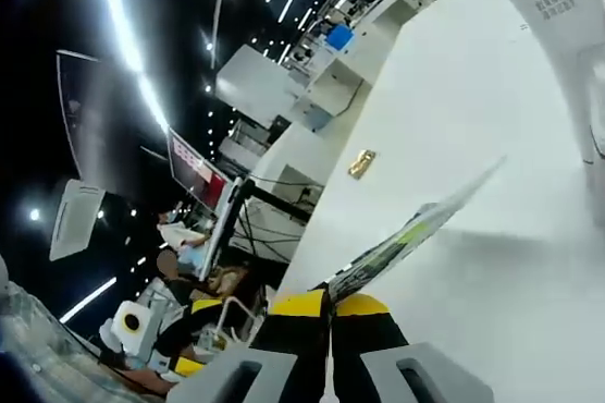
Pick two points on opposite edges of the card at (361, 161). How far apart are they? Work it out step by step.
Physical span ≈ 6.2 cm
Opposite edges: (352, 176), (370, 150)
Span in pixels = √((370 - 352)² + (176 - 150)²) = 32 px
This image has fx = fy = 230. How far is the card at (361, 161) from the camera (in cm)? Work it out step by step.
Distance from the camera = focal length × physical span / span in pixels = 230 × 6.2 / 32 = 44.6 cm
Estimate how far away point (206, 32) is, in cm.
272.3
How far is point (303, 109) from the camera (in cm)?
418.5
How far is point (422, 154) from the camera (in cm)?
30.2
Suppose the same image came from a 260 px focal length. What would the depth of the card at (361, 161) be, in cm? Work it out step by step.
Distance from the camera = focal length × physical span / span in pixels = 260 × 6.2 / 32 = 50.4 cm
